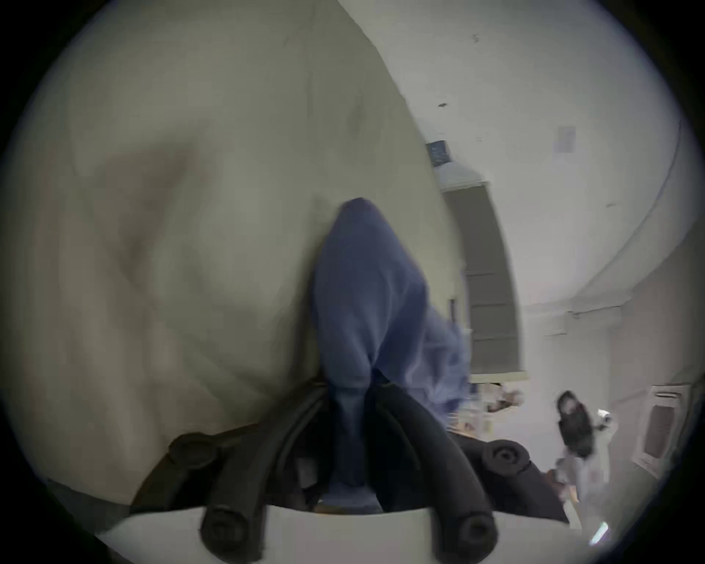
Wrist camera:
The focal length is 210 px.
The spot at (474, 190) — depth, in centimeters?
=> ~112.7 centimeters
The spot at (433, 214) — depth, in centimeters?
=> ~52.0 centimeters
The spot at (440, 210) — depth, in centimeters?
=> ~72.4 centimeters
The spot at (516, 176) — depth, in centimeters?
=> ~103.4 centimeters
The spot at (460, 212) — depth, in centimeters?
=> ~111.8 centimeters
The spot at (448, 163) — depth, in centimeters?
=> ~110.1 centimeters
